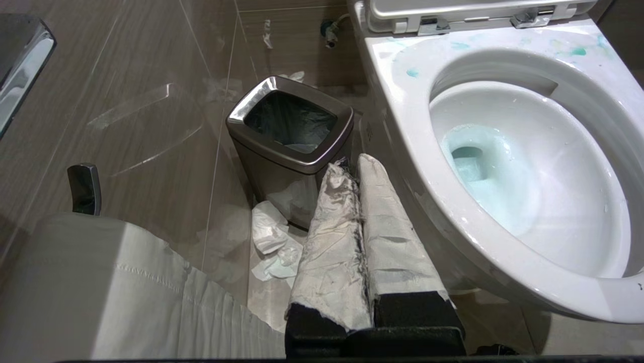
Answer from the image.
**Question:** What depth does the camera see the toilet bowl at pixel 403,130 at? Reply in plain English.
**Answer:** 0.465 meters from the camera.

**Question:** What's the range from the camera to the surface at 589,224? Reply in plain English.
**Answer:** Somewhere near 0.486 meters.

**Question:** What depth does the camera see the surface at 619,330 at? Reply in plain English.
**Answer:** That's 0.658 meters.

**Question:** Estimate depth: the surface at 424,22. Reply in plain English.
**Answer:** I'd say 0.553 meters.

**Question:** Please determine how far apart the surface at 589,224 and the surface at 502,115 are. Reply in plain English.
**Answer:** 0.230 meters

